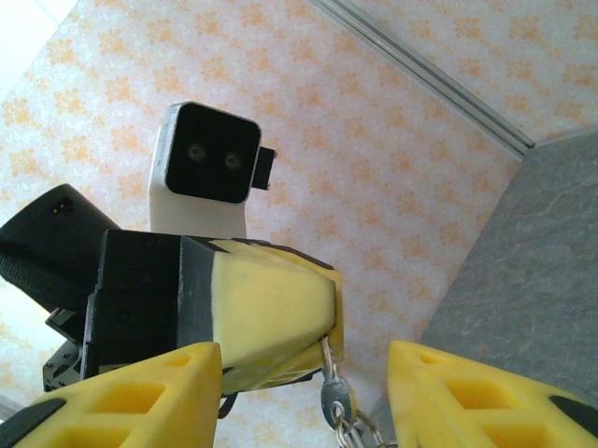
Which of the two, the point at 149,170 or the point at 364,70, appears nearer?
the point at 149,170

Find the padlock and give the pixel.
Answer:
[334,403]

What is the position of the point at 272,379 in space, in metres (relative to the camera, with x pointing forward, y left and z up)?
(0.132, 0.011, -0.057)

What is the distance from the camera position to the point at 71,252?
7.85 inches

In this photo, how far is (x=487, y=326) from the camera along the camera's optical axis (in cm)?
60.0

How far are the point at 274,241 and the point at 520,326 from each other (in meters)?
0.456

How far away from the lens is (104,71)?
0.704m

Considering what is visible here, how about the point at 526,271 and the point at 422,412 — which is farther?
the point at 526,271

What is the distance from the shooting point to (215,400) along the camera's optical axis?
0.089 metres

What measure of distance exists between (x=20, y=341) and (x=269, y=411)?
48.9 centimetres

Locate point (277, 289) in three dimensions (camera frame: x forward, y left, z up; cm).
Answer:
(10.7, 0.8, -2.0)

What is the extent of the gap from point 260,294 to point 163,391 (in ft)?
0.139

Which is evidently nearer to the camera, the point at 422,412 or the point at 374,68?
the point at 422,412

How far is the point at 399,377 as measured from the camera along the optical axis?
0.083m

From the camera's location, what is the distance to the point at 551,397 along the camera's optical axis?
6.4cm

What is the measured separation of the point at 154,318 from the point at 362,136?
70.0 centimetres

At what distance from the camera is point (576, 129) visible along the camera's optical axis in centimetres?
70.4

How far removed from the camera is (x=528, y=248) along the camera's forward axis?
61.9 centimetres
